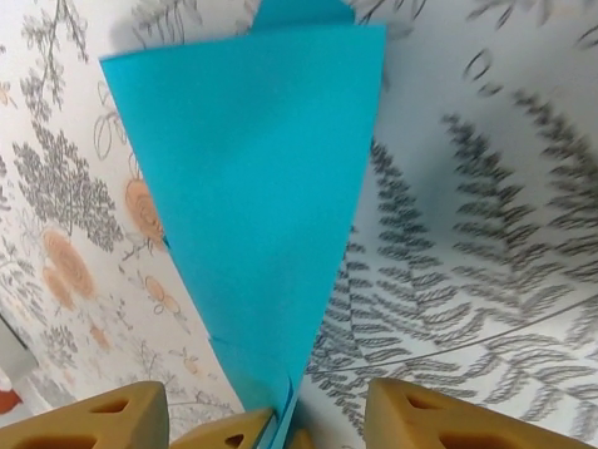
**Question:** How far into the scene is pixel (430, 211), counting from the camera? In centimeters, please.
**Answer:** 10 centimetres

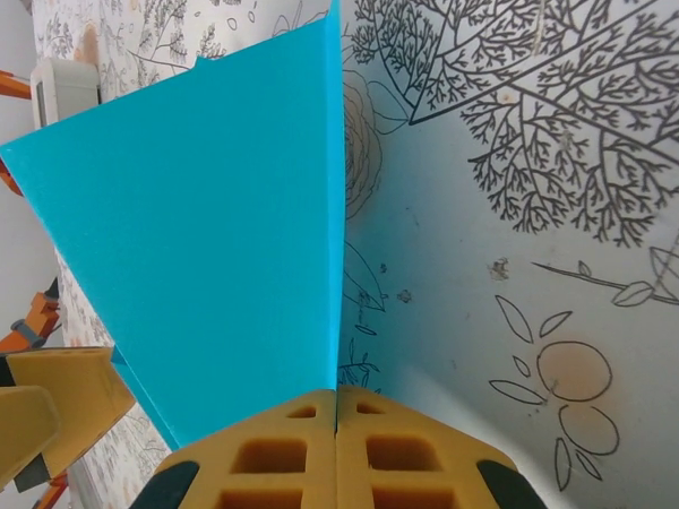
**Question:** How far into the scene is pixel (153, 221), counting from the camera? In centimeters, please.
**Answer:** 11 centimetres

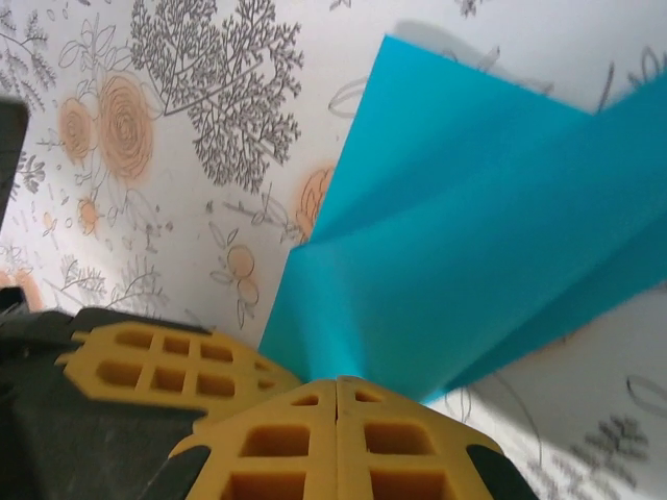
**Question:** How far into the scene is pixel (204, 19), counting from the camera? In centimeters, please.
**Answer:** 12 centimetres

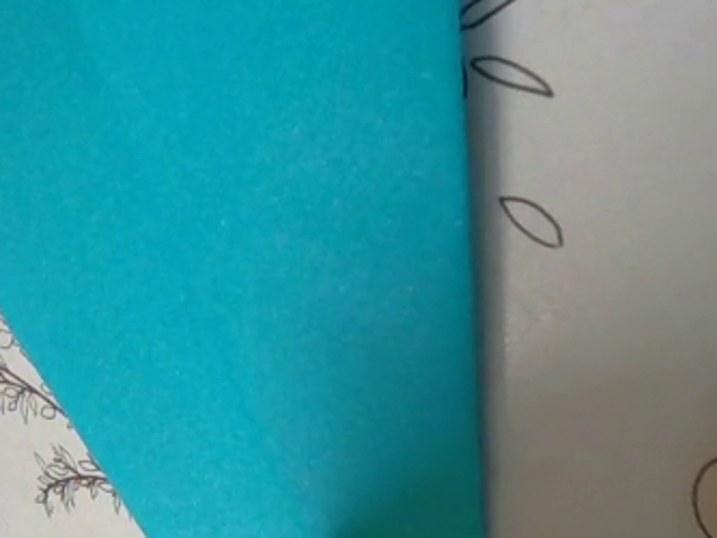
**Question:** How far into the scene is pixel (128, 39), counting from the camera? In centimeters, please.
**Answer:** 9 centimetres

